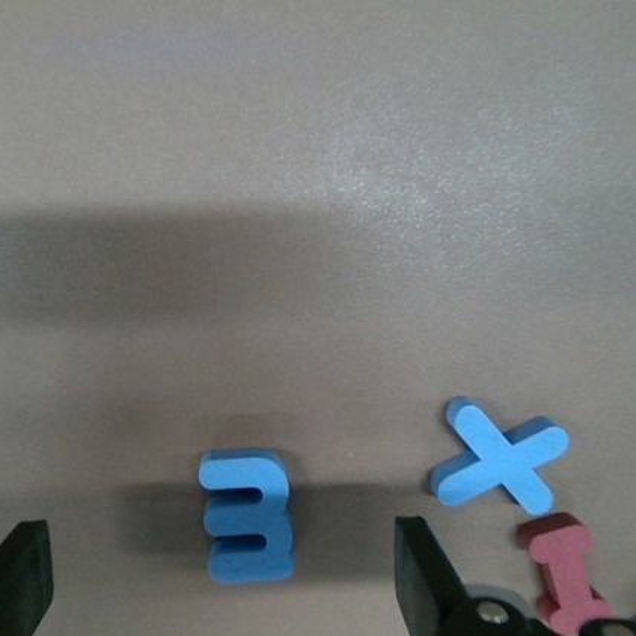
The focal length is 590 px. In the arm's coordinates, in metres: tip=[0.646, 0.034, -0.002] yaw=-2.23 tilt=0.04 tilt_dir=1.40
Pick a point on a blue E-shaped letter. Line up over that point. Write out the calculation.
Blue E-shaped letter: at (247, 514)
Going straight down, the gripper lands at: (223, 528)
Error right in the image ~ 0.007 m
Error up in the image ~ 0.007 m
Image right, in the arm's axes = (cos(yaw), sin(yaw)) = (cos(-2.23), sin(-2.23)) = (-0.612, -0.790)
Image up, in the arm's axes = (-sin(yaw), cos(yaw)) = (0.790, -0.612)
Move = error right * image right + error up * image up = 0.007 * (-0.612, -0.790) + 0.007 * (0.790, -0.612) = (0.001, -0.010) m
Goal = tip + move = (0.646, 0.034) + (0.001, -0.010) = (0.647, 0.024) m
Distance to move = sqrt(0.001**2 + (-0.010)**2) = 0.010 m
Lined up before moving (within 0.02 m)? 0.010 < 0.02, so yes
